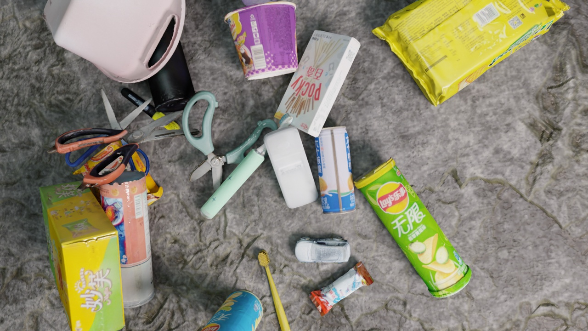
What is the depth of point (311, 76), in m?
0.646
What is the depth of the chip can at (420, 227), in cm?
64.8
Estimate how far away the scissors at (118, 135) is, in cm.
65.5
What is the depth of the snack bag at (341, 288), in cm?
68.7
